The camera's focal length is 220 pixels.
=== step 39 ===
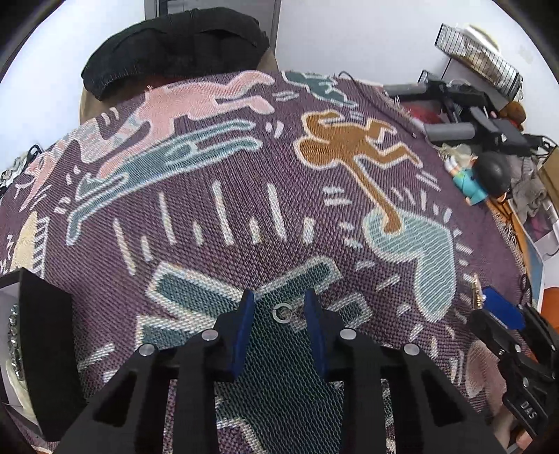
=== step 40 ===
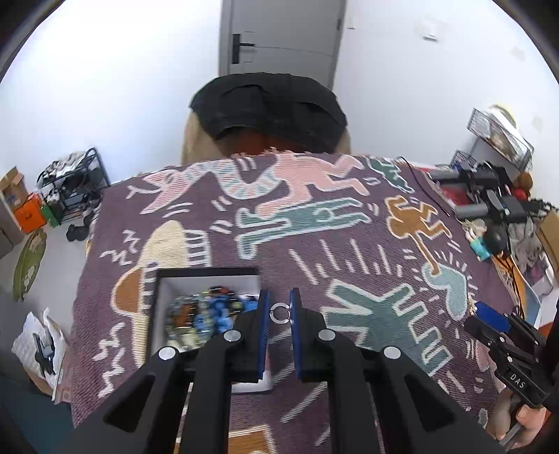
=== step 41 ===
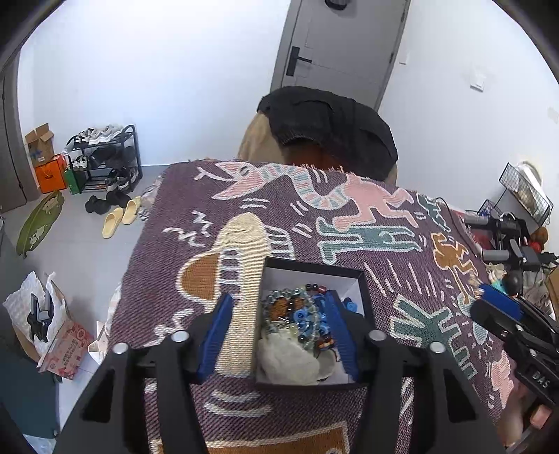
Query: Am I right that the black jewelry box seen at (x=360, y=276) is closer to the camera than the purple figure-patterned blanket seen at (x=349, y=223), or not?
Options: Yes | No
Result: Yes
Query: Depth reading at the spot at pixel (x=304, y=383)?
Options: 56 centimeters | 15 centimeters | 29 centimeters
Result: 15 centimeters
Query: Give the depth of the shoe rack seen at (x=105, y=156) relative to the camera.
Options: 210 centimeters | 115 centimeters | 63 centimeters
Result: 115 centimeters
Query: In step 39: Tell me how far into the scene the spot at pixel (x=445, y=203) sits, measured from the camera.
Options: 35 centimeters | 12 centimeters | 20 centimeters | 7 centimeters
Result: 20 centimeters
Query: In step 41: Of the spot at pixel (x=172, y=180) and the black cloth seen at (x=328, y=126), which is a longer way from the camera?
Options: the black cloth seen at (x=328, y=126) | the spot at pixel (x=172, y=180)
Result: the black cloth seen at (x=328, y=126)
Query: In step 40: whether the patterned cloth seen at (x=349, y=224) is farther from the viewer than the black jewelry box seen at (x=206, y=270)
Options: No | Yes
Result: Yes
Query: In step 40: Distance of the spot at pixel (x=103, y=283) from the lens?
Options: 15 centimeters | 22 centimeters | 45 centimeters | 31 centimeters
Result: 22 centimeters
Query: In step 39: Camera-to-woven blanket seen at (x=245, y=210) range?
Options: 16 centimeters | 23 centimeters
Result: 16 centimeters
